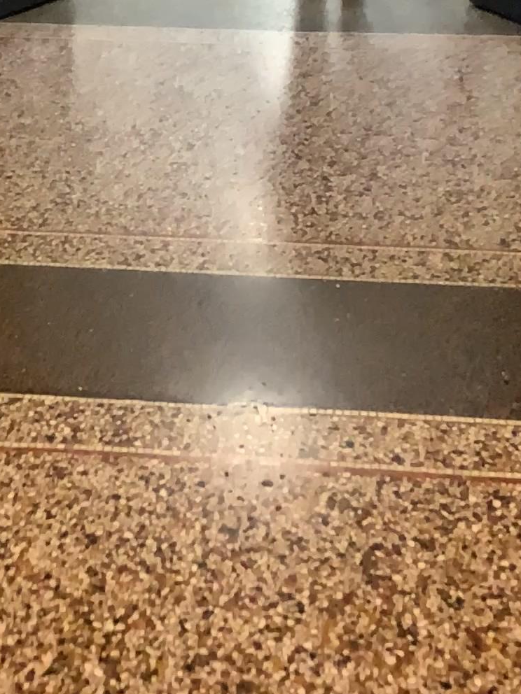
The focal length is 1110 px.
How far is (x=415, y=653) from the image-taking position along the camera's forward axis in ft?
6.03

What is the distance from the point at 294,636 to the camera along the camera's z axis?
1.85 m

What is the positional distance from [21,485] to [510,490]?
0.94 m

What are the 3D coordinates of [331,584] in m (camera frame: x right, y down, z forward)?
(0.12, 0.41, 1.95)

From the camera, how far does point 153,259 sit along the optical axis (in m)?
2.88

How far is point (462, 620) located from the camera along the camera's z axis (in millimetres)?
1899

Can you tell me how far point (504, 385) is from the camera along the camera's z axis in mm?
2465

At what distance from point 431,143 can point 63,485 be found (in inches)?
75.6

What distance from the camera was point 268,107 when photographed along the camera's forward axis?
3.77m

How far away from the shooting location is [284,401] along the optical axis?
238cm

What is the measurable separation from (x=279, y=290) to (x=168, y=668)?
119 cm

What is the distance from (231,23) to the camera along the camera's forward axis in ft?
14.7

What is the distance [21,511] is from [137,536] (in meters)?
0.23

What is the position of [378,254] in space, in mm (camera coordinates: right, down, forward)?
(311, -246, 2941)

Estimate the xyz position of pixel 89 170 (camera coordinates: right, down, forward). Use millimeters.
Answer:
(-517, -537, 3322)

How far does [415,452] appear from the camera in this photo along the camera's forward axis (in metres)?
2.26

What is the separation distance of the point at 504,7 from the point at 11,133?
228 centimetres
